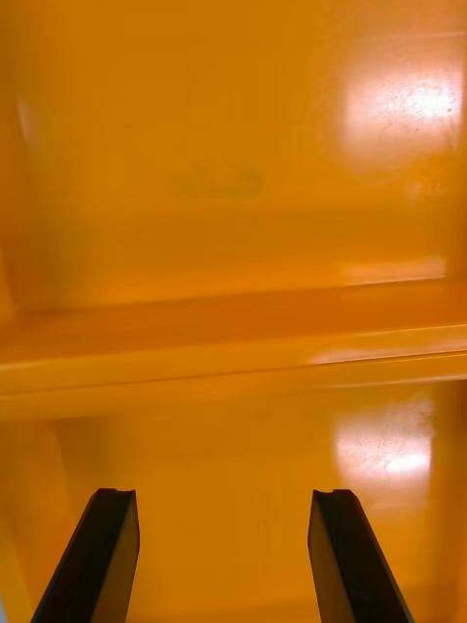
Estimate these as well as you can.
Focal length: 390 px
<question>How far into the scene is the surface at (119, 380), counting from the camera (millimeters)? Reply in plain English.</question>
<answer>The range from the camera to the surface at (119, 380) is 180 mm.</answer>
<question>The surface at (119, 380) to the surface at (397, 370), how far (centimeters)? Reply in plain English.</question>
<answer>The vector from the surface at (119, 380) to the surface at (397, 370) has a length of 14 cm.</answer>
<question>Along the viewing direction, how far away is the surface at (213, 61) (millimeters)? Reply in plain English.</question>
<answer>Along the camera's viewing axis, the surface at (213, 61) is 204 mm out.</answer>
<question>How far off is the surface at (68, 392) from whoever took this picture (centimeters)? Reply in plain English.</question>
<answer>In camera coordinates, the surface at (68, 392) has a depth of 18 cm.</answer>
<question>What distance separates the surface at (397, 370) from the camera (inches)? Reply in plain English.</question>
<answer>The estimated depth of the surface at (397, 370) from the camera is 8 in.</answer>
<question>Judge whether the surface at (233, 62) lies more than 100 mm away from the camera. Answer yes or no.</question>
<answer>Yes</answer>
